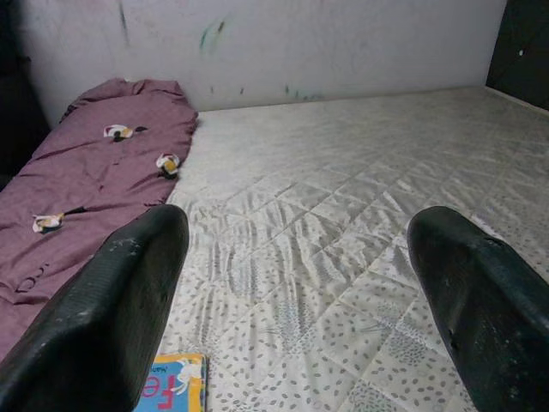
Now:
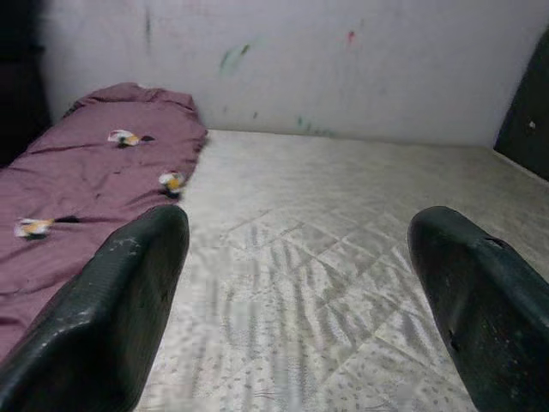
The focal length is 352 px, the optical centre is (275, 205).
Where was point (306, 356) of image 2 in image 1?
[304, 295]
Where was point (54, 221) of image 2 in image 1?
[65, 214]
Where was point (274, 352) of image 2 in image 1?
[275, 295]
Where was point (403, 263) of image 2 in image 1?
[394, 204]
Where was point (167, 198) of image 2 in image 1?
[166, 179]
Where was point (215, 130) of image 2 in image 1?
[205, 111]
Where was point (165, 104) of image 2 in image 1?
[152, 94]
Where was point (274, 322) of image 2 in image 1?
[274, 271]
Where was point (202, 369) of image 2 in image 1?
[210, 318]
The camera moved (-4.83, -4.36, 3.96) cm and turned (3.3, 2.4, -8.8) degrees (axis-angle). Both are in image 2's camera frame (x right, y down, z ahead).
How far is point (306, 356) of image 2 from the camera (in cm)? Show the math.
Same point in image 1: (304, 295)
Lens distortion: small
With the camera's turn undone = (304, 295) rotated by (-3.3, -2.4, 8.8) degrees = (274, 319)
Disparity in y = 319 - 356 = -37 px
Pixels from centre = 319 - 205 = 114 px
Depth = (focal length * move down - pixels from centre * move ahead) / disparity = (352 * (-4.36) - 114 * 3.96) / (-37) = (-1534.72 - 451.44) / (-37) = -1986.16 / (-37) = 53.7 cm
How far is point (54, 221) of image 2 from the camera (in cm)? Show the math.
Same point in image 1: (65, 214)
Lens distortion: small
With the camera's turn undone = (65, 214) rotated by (-3.3, -2.4, 8.8) degrees = (44, 200)
Disparity in y = 200 - 221 = -21 px
Pixels from centre = 200 - 205 = -5 px
Depth = (focal length * move down - pixels from centre * move ahead) / disparity = (352 * (-4.36) - (-5) * 3.96) / (-21) = (-1534.72 - (-19.8)) / (-21) = -1514.92 / (-21) = 72.1 cm
